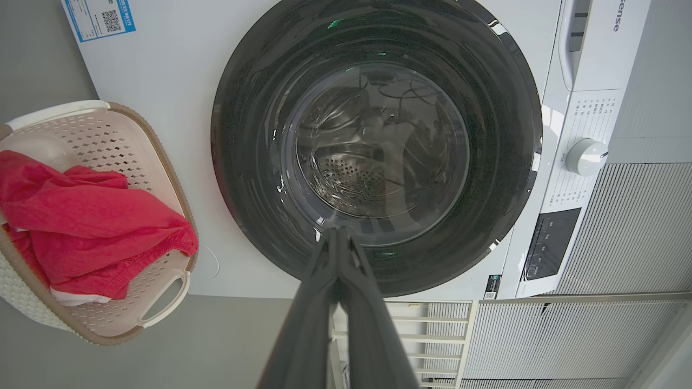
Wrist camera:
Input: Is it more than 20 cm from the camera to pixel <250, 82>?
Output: yes
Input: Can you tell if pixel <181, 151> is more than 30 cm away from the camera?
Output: yes
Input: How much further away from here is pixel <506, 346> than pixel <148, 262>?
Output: about 106.1 cm
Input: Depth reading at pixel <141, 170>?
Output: about 39.0 cm
